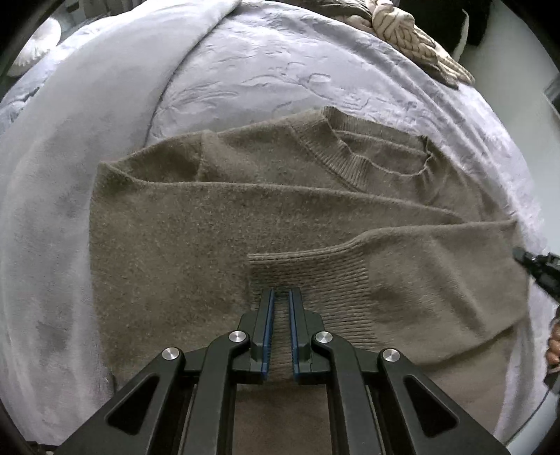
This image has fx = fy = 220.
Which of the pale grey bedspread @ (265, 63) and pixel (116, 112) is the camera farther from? The pale grey bedspread @ (265, 63)
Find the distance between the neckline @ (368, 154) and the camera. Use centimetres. 17.1 cm
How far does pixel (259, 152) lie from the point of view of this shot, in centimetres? 15.7 cm
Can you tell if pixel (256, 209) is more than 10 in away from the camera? No
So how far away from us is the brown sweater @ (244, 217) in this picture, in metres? 0.137 m
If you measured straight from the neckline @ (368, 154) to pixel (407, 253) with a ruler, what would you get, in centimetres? 9.2 cm
